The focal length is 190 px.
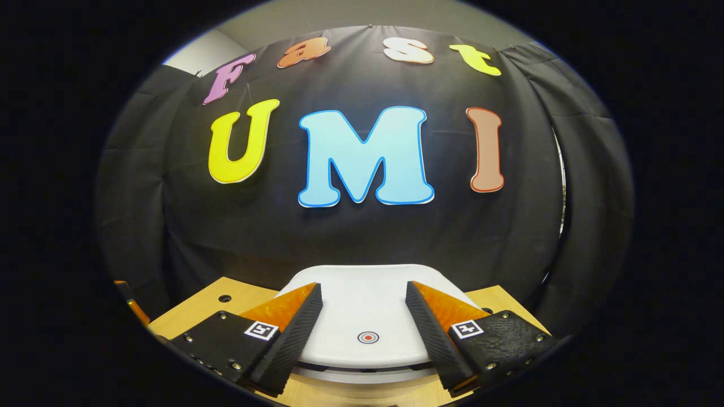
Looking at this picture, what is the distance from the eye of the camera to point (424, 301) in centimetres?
11.3

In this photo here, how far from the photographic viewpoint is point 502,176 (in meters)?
0.438

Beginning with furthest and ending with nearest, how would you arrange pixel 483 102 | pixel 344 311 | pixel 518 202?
pixel 518 202 > pixel 483 102 > pixel 344 311

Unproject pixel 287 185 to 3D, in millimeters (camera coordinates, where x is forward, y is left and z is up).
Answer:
(454, 210, 73)

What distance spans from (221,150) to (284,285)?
564mm

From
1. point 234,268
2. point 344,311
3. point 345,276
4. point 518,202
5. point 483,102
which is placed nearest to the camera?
point 344,311

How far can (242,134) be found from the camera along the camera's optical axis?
433 millimetres

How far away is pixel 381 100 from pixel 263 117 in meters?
0.358

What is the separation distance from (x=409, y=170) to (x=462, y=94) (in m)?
0.363

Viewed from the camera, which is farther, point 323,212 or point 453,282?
point 453,282

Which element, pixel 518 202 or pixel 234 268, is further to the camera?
pixel 234 268

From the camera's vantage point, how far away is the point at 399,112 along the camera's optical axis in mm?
406

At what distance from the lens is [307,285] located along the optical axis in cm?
14.3

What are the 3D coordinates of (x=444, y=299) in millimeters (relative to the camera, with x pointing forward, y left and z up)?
(109, -59, -77)

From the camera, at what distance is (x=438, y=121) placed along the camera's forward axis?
0.408 m

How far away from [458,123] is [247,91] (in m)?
0.734

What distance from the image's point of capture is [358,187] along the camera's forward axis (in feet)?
1.416

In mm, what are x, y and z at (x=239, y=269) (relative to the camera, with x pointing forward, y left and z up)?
(517, 466, -258)

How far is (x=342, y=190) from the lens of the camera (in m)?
0.438

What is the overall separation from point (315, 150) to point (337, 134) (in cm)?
7.2

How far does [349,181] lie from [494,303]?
64.1 cm

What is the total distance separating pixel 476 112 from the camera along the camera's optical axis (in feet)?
1.288

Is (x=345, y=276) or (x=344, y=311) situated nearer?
(x=344, y=311)
